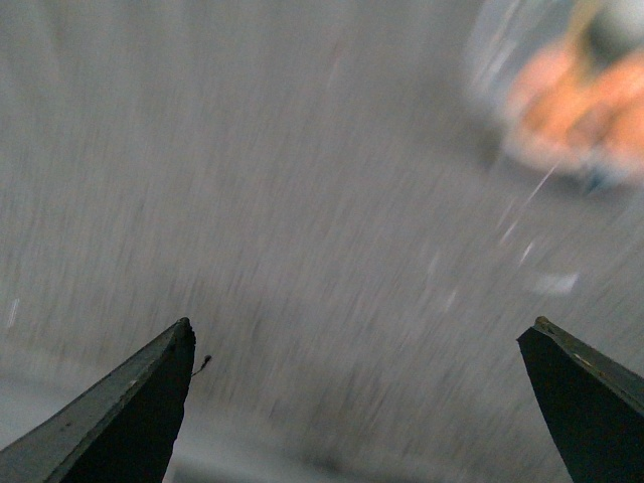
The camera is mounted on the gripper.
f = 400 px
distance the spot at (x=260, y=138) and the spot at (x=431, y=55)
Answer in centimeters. Approx. 21.5 cm.
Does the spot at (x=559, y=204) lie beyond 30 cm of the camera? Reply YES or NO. NO.
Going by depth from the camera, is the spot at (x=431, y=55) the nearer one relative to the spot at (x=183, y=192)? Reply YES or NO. NO.
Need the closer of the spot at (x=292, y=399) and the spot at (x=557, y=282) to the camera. The spot at (x=292, y=399).
